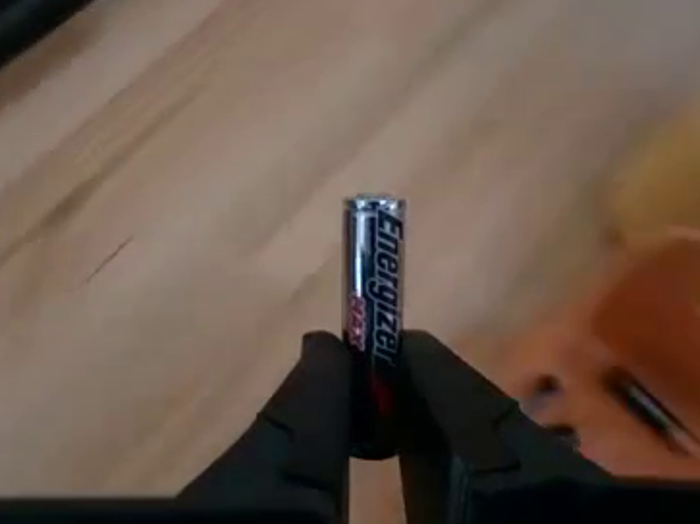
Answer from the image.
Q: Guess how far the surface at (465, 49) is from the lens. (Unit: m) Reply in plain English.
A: The surface at (465, 49) sits 0.307 metres from the camera.
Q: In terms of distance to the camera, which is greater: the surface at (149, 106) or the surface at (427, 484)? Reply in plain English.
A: In terms of distance to the camera, between the surface at (149, 106) and the surface at (427, 484) the larger belongs to the surface at (149, 106).
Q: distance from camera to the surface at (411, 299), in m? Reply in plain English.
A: From the viewpoint of this photo, the surface at (411, 299) is 0.266 metres away.
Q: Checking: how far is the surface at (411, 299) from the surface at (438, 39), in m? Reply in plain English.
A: The distance of the surface at (411, 299) from the surface at (438, 39) is about 0.130 metres.
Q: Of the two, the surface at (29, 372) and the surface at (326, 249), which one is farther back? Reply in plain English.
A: Of the surface at (29, 372) and the surface at (326, 249), the one sitting further away is the surface at (326, 249).
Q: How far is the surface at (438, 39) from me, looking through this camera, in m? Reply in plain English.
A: In camera coordinates, the surface at (438, 39) has a depth of 0.305 metres.
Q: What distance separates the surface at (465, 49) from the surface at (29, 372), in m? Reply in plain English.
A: The 3D distance between the surface at (465, 49) and the surface at (29, 372) comes to 0.242 metres.
